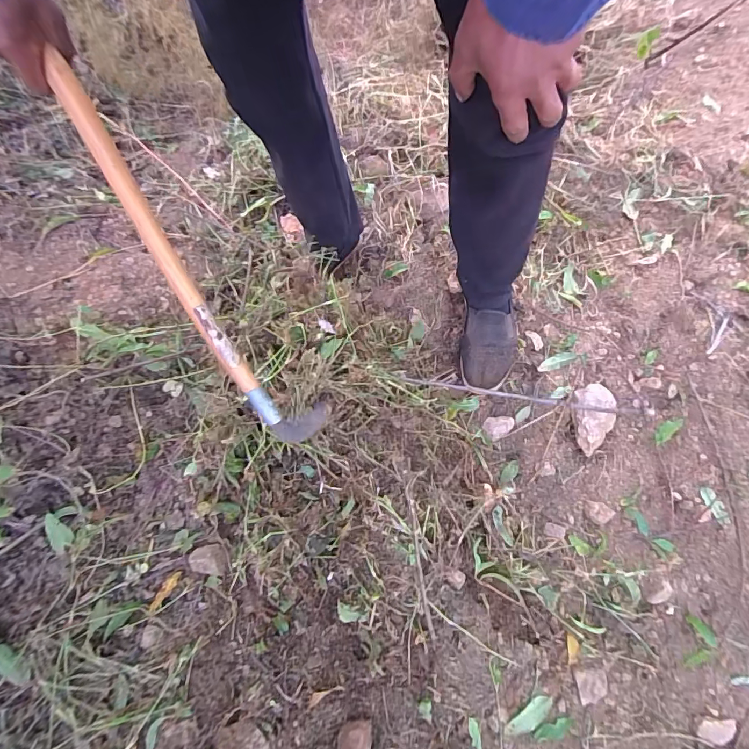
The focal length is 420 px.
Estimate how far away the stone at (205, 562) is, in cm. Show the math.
Edges: (187, 560), (228, 560)
True size ≈ 6.9 cm
Size in pixels = 228 − 187 = 41 px
Distance from the camera = focal length × true size ÷ size in pixels = 420 × 6.9 ÷ 41 = 70.7 cm
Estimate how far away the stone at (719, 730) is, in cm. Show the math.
Edges: (696, 732), (736, 732)
True size ≈ 5.6 cm
Size in pixels = 736 − 696 = 40 px
Distance from the camera = focal length × true size ÷ size in pixels = 420 × 5.6 ÷ 40 = 58.8 cm
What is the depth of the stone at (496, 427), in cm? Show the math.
Edges: (481, 427), (514, 427)
True size ≈ 5.7 cm
Size in pixels = 514 − 481 = 33 px
Distance from the camera = focal length × true size ÷ size in pixels = 420 × 5.7 ÷ 33 = 72.5 cm
